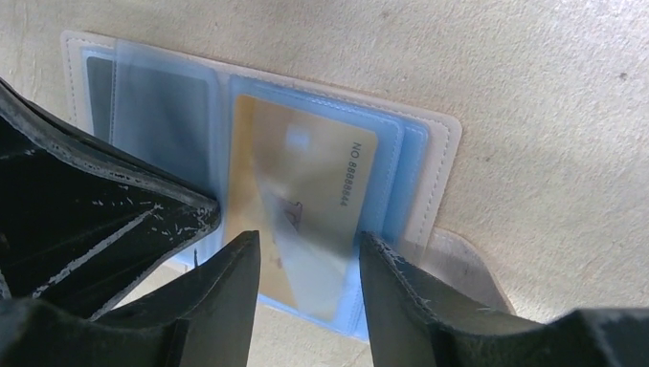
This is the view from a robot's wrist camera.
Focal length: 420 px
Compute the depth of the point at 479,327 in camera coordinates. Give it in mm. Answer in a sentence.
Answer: The estimated depth of the point at 479,327 from the camera is 67 mm.
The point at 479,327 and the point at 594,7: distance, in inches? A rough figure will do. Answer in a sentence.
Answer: The distance from the point at 479,327 to the point at 594,7 is 4 in.
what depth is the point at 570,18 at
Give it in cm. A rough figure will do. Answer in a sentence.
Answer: From where the picture was taken, the point at 570,18 is about 11 cm away.
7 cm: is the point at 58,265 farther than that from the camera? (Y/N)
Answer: Y
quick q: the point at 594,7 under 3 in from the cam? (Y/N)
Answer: N
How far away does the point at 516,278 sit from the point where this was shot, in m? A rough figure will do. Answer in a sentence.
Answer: In this image, the depth of the point at 516,278 is roughly 0.15 m.
